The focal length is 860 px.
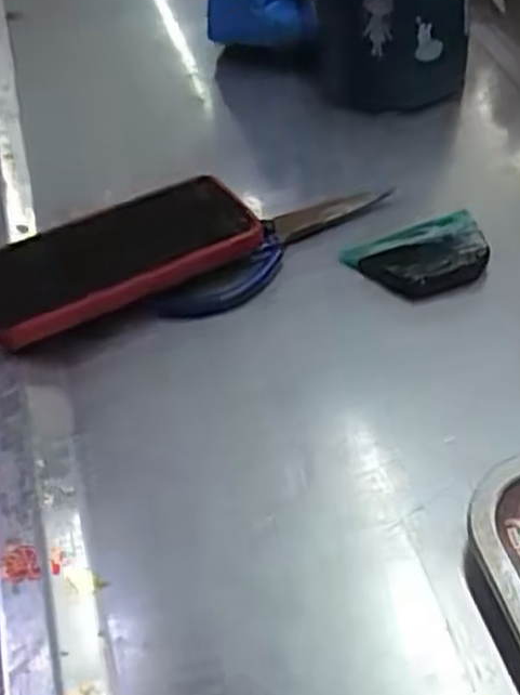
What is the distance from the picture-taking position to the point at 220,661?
0.36 metres

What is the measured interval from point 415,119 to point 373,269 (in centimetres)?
20.5

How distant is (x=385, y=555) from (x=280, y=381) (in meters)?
0.12

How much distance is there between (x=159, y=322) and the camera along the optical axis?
528 millimetres

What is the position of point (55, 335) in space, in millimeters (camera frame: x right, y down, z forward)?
(-114, -5, 512)

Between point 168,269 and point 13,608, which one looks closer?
point 13,608

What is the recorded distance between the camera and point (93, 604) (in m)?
0.39

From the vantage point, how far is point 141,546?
1.342 ft

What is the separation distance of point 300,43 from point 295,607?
515 mm

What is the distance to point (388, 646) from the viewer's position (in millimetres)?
355

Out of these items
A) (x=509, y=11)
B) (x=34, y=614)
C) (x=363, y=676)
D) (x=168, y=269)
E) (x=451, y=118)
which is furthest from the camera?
(x=509, y=11)

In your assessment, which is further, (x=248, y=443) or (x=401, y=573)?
(x=248, y=443)

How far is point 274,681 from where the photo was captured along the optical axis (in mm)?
353

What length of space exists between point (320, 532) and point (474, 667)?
0.315 ft

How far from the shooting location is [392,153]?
2.316 feet

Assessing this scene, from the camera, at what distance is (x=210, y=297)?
535 millimetres

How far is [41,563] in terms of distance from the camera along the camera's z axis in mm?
403

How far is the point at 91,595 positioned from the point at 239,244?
0.24 meters

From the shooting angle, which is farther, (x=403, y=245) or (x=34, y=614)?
(x=403, y=245)

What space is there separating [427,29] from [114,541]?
447 mm

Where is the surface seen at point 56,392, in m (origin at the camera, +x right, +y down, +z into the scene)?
(-0.110, 0.026, 0.494)

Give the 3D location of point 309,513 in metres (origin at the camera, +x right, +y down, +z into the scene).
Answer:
(0.024, 0.080, 0.409)

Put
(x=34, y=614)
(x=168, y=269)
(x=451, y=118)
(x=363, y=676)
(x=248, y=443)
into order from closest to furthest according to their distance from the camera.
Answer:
(x=363, y=676)
(x=34, y=614)
(x=248, y=443)
(x=168, y=269)
(x=451, y=118)
